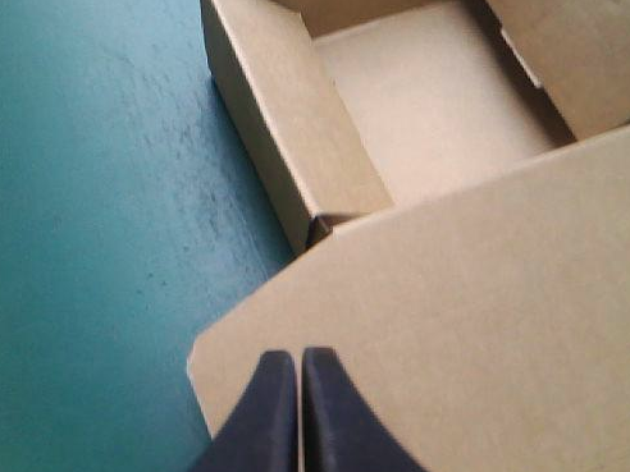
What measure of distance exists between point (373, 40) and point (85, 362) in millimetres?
334

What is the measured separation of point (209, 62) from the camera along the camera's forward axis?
0.483m

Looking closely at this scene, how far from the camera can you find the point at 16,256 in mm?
424

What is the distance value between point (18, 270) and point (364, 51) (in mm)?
311

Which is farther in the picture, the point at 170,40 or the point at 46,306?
the point at 170,40

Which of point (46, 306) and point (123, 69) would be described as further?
point (123, 69)

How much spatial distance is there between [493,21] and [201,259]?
0.320 m

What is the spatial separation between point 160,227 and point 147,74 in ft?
0.434

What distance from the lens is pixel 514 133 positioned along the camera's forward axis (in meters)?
0.500

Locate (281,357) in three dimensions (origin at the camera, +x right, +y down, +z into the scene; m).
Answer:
(-0.006, 0.022, 0.112)

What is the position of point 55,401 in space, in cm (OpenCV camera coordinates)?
(-16.0, 10.2, 39.0)

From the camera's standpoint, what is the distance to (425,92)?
1.670 ft

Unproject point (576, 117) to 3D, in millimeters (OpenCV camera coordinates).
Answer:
(190, -87, 470)

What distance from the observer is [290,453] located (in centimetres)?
8.8

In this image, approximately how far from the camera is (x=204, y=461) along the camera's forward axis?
0.081m

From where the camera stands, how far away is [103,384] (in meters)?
0.396

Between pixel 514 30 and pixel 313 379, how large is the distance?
0.457 meters

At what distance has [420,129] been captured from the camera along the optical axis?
1.624ft

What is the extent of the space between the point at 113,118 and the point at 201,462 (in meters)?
0.434

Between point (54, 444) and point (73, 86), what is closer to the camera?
point (54, 444)

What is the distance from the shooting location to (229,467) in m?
0.078
